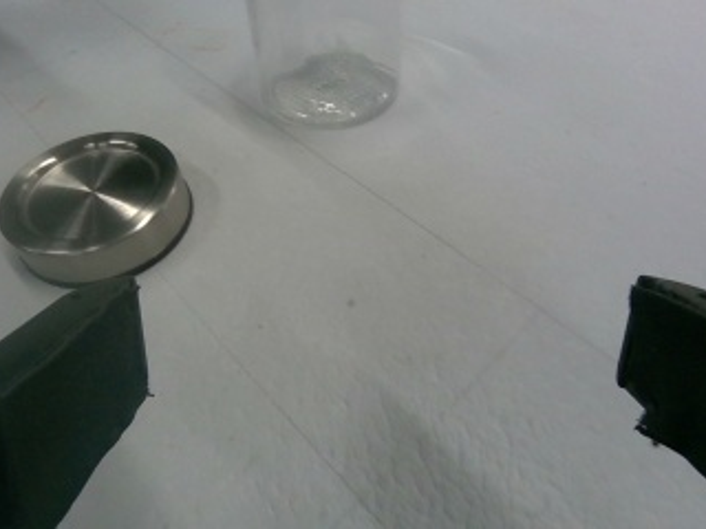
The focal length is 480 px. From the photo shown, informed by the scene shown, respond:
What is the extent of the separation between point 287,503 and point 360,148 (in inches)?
6.31

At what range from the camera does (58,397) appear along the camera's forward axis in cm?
6.2

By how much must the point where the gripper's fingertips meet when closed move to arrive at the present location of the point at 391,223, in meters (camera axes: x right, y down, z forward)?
(0.011, -0.024, 0.092)

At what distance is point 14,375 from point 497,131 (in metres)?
0.233

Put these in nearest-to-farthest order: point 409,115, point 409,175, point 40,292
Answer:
point 40,292, point 409,175, point 409,115

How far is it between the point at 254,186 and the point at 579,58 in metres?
0.209

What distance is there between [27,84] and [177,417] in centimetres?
23.3

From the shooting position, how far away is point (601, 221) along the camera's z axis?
20.6cm

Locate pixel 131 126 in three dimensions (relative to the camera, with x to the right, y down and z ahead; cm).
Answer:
(-11.6, -7.2, 24.6)

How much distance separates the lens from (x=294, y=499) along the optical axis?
5.49 inches

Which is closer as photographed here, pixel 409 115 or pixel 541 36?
pixel 409 115

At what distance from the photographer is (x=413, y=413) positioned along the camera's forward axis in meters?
0.155

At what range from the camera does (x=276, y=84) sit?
255 millimetres

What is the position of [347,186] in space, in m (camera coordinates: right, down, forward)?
(-0.003, -0.036, 0.219)

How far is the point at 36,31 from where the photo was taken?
1.002ft

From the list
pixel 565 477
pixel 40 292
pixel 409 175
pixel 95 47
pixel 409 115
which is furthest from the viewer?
pixel 95 47

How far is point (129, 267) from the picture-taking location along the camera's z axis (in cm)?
18.3

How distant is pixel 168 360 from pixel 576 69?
266mm

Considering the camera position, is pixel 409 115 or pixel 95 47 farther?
pixel 95 47

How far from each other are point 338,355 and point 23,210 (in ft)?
0.451

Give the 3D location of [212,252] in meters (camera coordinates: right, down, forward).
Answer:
(-0.057, -0.005, 0.195)

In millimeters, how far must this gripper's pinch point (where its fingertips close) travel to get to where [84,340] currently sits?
63

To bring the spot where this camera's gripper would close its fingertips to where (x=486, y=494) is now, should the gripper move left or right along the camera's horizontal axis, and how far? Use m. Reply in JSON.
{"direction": "right", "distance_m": 0.034}

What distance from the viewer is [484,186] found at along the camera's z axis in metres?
0.219

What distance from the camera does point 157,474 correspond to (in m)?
0.143

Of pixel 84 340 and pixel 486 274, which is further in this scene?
pixel 486 274

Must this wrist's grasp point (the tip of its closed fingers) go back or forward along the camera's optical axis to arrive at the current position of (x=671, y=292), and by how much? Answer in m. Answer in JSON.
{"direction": "back", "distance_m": 0.032}
